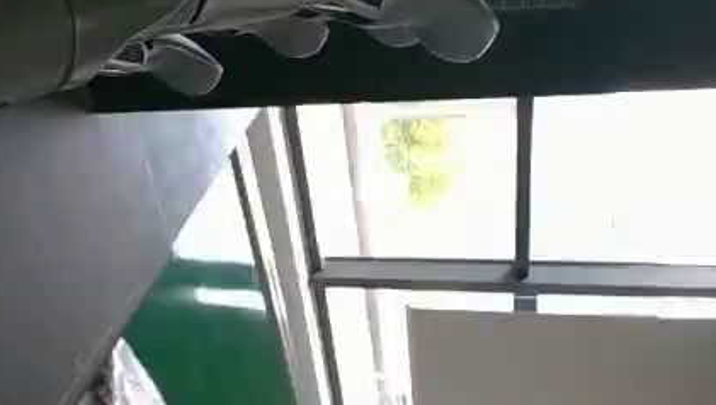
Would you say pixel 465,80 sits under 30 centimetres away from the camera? no
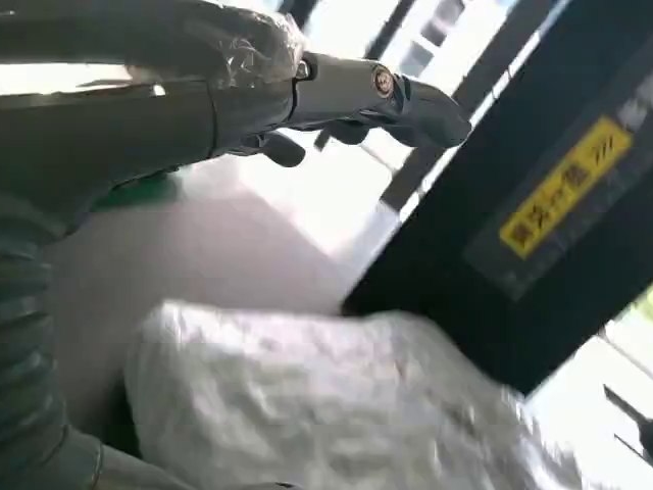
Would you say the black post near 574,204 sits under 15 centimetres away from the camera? no
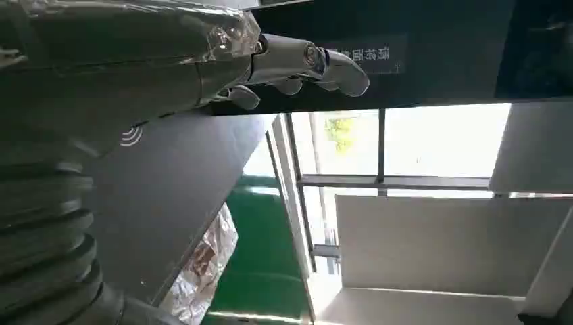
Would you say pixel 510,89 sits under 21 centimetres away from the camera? no
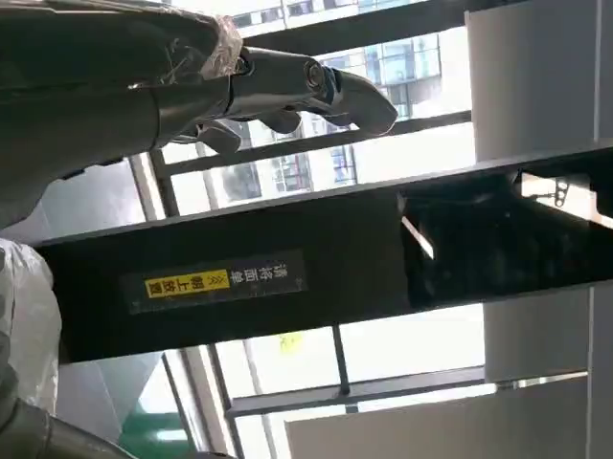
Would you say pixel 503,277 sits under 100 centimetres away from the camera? yes
